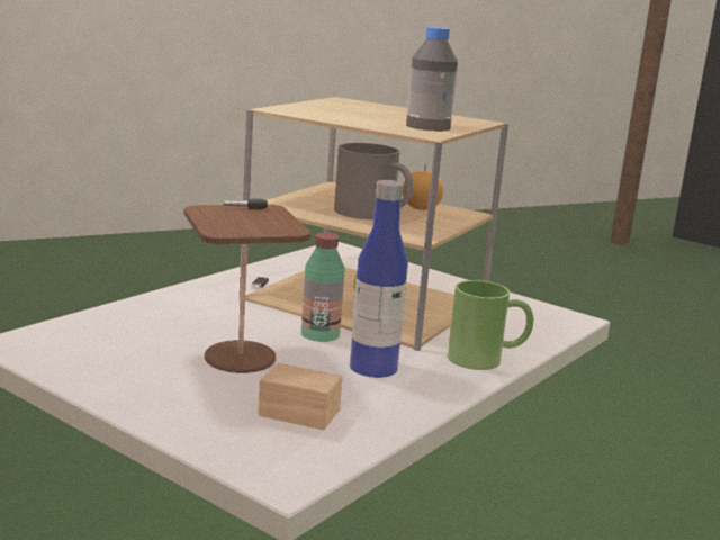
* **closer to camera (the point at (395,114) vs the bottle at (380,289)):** The bottle at (380,289).
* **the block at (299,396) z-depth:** 970 millimeters.
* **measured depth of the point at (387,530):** 1884 millimeters.
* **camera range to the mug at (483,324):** 1136 millimeters.
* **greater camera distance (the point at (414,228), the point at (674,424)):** The point at (674,424).
